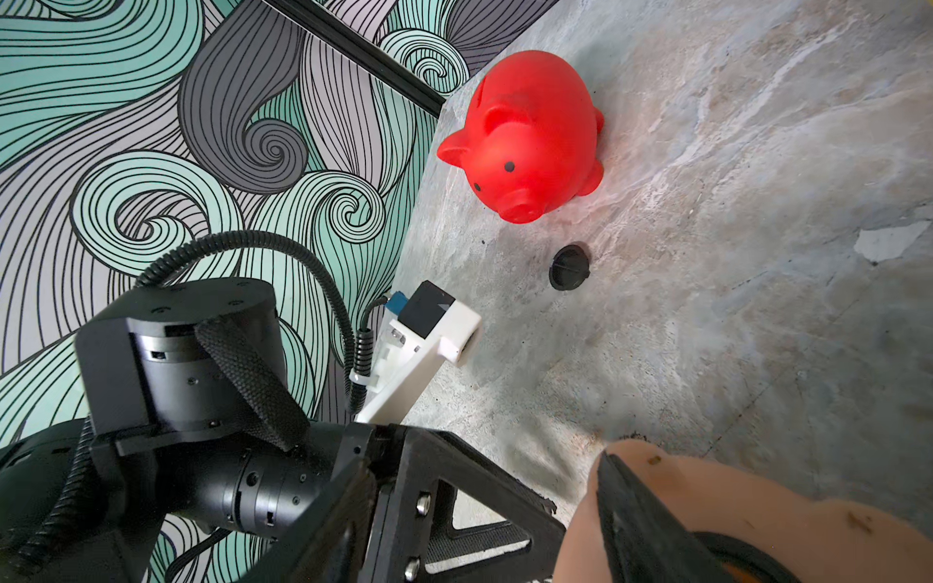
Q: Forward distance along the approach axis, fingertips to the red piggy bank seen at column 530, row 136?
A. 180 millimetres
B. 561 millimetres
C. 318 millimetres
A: A
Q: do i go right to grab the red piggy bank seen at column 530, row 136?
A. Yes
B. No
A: A
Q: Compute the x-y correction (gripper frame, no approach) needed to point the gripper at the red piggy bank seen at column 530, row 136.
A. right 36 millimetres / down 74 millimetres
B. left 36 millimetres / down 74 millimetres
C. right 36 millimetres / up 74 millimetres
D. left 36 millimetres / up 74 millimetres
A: C
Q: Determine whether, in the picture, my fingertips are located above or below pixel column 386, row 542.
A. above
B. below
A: A
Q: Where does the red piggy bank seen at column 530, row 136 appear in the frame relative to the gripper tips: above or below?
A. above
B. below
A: A
